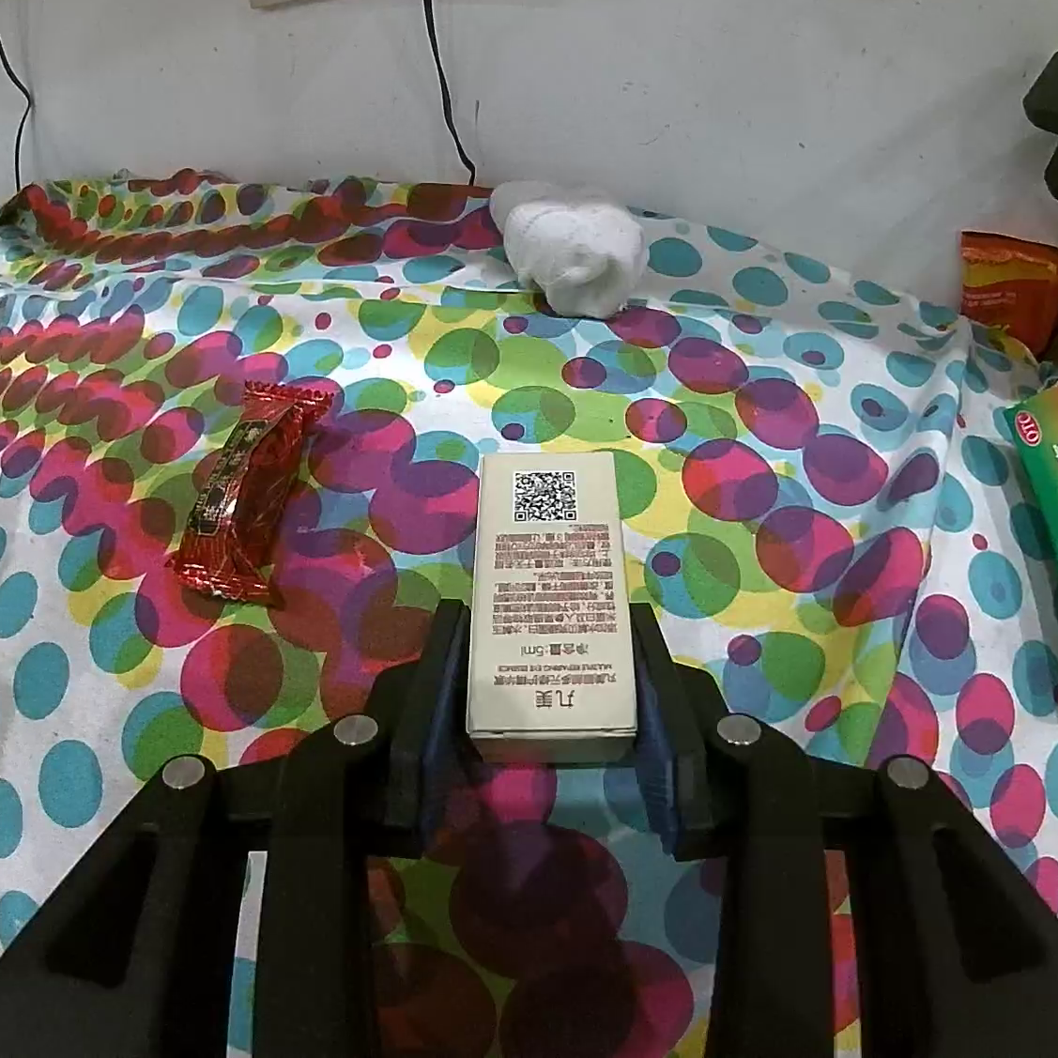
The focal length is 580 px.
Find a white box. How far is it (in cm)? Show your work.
Pixel: (553, 649)
Edge pixels: (472, 607), (627, 607)
Size in pixels = 627 - 472 = 155 px
True size ~ 2.8 cm
Depth = focal length * true size / size in pixels = 580 * 2.8 / 155 = 10.5 cm
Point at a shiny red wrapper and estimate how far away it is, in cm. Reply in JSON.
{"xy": [224, 547], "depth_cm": 12.5}
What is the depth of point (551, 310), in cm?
20.6
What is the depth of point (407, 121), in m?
0.241
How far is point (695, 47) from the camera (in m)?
0.184
